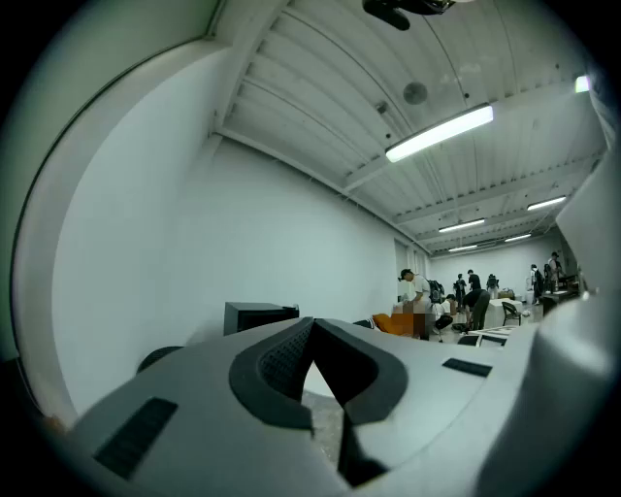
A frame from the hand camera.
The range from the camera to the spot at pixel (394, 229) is 3.6 metres.
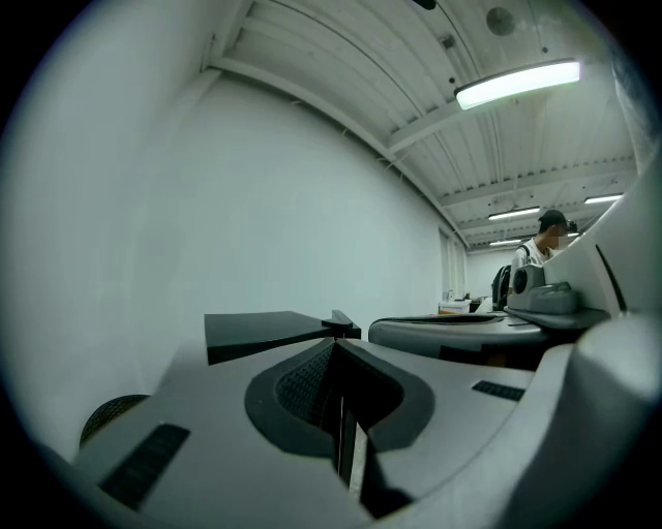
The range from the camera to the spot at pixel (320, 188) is 1.1 metres.
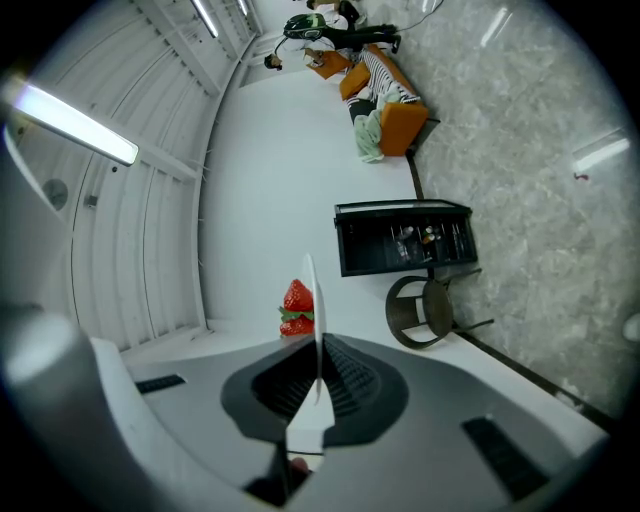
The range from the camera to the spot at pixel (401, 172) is 1.5 metres.
